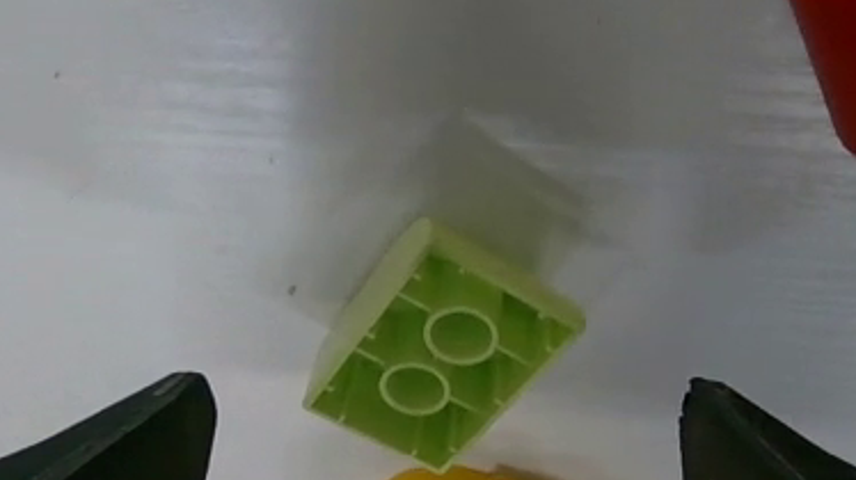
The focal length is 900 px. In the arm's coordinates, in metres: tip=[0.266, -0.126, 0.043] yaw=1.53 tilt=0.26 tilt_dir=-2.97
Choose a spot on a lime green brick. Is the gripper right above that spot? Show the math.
Lime green brick: at (449, 330)
Spot straight below the gripper: (437, 352)
Offset right in the image ≈ 0.002 m
Offset up in the image ≈ 0.003 m
Image right, in the arm's axes = (cos(yaw), sin(yaw)) = (cos(1.53), sin(1.53)) = (0.041, 0.999)
Image up, in the arm's axes = (-sin(yaw), cos(yaw)) = (-0.999, 0.041)
Move = offset right · image right + offset up · image up = 0.002 · (0.041, 0.999) + 0.003 · (-0.999, 0.041) = (-0.003, 0.002) m
New position = tip + move = (0.266, -0.126) + (-0.003, 0.002) = (0.263, -0.124) m
Distance to move = √((-0.003)² + 0.002²) = 0.004 m
Lined up (within 0.02 m)? 0.004 < 0.02, so yes
